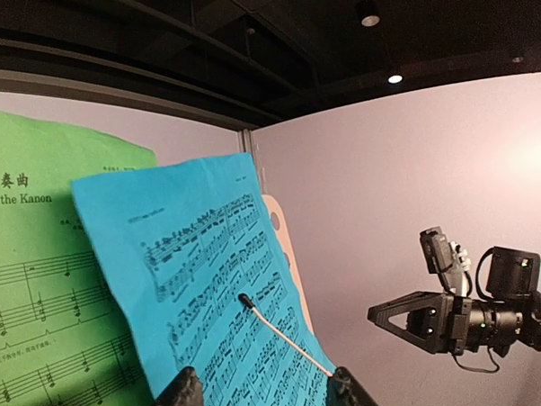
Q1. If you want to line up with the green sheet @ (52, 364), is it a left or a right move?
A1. left

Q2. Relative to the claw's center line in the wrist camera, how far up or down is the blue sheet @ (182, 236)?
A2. up 1.0 cm

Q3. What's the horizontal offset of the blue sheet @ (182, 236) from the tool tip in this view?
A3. left 4.7 cm

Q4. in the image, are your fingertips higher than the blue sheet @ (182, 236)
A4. no

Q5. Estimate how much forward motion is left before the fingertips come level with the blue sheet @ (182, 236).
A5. 9.0 cm

